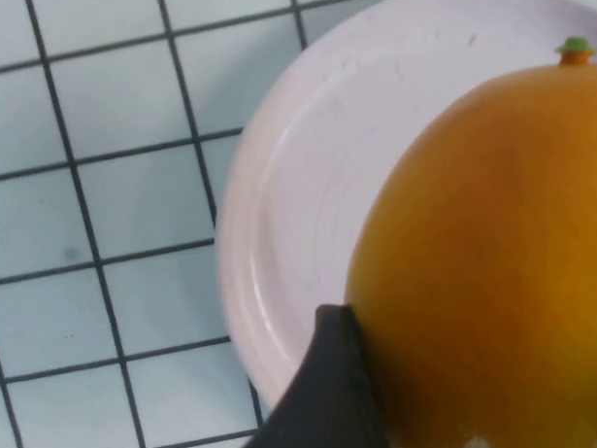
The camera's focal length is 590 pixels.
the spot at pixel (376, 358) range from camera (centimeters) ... 9
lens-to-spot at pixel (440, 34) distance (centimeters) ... 22
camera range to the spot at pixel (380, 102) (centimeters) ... 23
